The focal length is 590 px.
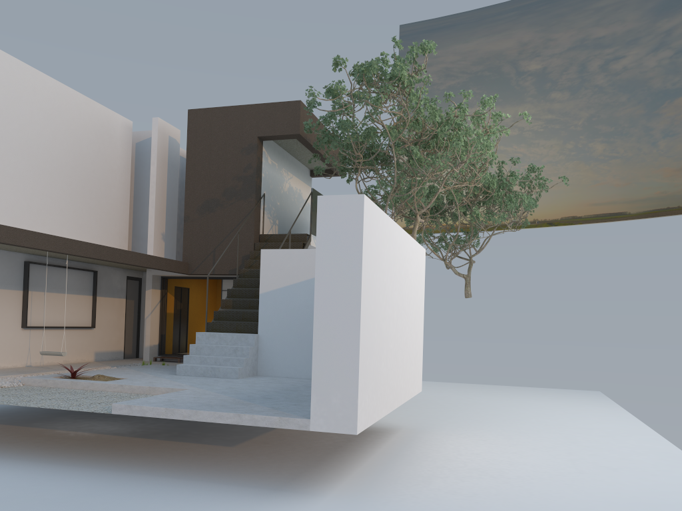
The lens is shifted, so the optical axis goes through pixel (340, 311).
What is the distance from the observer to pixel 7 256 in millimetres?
10913

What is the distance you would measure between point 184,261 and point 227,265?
1.07 meters

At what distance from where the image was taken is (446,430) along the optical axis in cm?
973

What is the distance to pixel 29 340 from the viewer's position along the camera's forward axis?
11.5m

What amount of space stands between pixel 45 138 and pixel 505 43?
17819mm

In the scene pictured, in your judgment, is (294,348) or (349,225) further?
(294,348)

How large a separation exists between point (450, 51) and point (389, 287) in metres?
20.0

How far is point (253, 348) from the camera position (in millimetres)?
10218

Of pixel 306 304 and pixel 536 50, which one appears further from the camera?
pixel 536 50

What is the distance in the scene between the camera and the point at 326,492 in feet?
19.6

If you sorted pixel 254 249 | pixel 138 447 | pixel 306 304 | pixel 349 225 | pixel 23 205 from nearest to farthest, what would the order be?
pixel 349 225 → pixel 138 447 → pixel 306 304 → pixel 23 205 → pixel 254 249

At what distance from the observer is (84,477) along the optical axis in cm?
625

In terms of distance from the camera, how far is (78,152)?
12.6 meters

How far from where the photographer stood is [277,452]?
7.71 m

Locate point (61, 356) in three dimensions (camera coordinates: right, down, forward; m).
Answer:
(-5.83, 0.96, 12.28)

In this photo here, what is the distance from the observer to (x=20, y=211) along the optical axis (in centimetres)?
1117

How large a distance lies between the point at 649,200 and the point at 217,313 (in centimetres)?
1535

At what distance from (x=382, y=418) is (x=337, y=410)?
5143 millimetres

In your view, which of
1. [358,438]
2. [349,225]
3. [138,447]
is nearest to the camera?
[349,225]

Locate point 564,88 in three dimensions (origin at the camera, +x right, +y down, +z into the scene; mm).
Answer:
(8116, -8079, 21358)

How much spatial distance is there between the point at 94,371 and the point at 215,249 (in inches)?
159

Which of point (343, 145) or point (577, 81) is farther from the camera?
point (577, 81)

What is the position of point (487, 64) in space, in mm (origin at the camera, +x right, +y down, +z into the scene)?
(5725, -9675, 23027)
